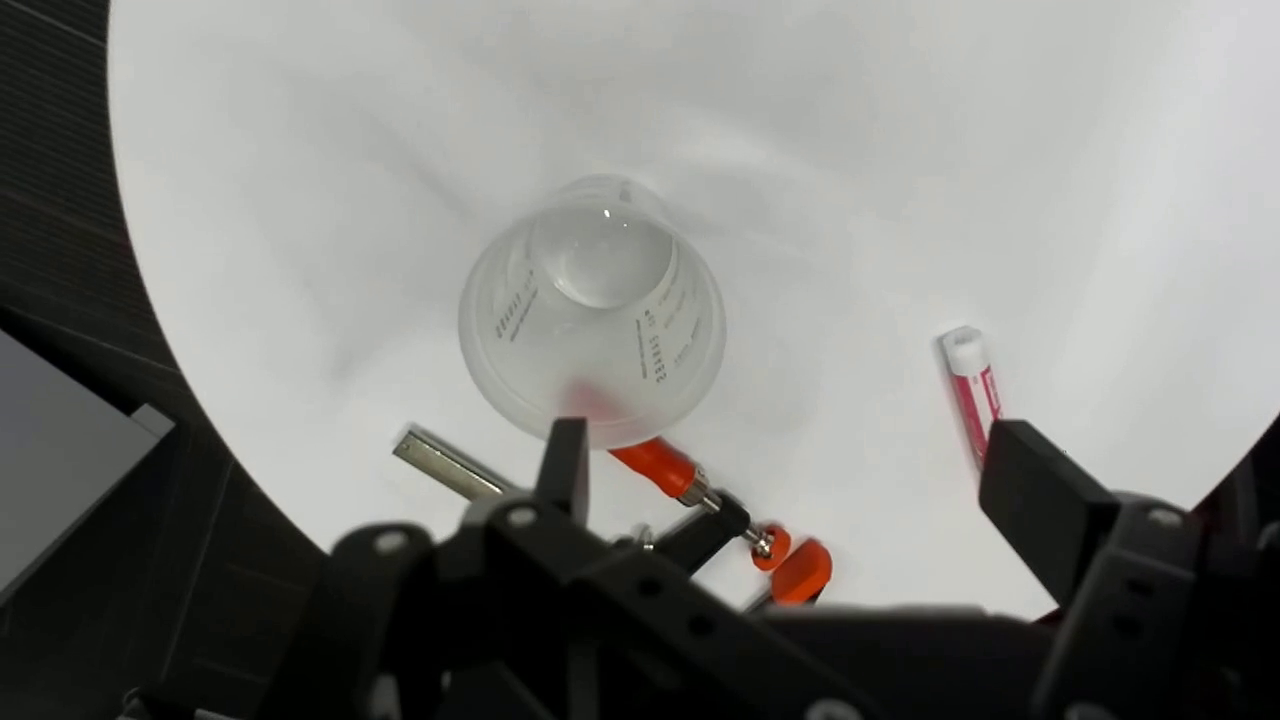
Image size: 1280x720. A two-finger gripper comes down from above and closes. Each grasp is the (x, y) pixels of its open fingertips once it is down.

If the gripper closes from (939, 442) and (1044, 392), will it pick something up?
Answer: No

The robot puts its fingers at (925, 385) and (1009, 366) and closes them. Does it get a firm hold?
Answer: Yes

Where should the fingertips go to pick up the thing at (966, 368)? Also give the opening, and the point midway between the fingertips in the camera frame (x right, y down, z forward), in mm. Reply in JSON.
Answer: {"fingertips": [[930, 388], [1005, 361]], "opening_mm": 40, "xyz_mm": [168, 7, 384]}

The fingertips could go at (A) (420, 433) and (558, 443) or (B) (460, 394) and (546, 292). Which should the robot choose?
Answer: B

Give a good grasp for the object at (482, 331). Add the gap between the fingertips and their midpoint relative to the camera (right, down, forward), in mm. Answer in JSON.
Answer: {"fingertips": [[411, 295], [548, 267]], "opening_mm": 53, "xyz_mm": [-63, -31, 276]}

